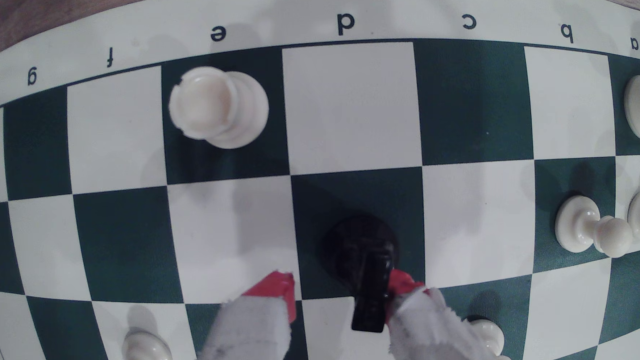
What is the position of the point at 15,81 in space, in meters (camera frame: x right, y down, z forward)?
(-0.116, -0.038, 0.122)

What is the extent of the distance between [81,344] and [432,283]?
12.8 centimetres

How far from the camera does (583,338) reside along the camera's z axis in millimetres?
133

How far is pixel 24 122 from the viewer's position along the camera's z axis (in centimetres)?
12.4

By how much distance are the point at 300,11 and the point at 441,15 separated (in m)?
0.04

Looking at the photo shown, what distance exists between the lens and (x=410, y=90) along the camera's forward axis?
4.86 inches

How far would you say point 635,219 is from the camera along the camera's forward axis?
0.12m

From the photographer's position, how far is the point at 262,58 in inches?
4.82

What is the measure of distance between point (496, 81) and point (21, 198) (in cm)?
16.8

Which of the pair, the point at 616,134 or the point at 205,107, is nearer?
the point at 205,107

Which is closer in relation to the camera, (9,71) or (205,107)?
(205,107)

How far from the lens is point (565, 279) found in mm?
130

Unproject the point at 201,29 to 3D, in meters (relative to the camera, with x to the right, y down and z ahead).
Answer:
(-0.035, -0.045, 0.121)

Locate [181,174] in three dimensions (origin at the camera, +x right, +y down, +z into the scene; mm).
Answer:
(-41, -2, 126)

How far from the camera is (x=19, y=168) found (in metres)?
0.13

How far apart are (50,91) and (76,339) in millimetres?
91

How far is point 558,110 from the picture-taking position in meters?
0.12

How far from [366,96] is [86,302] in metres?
0.12

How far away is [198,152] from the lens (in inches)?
4.94

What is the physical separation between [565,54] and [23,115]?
0.623ft
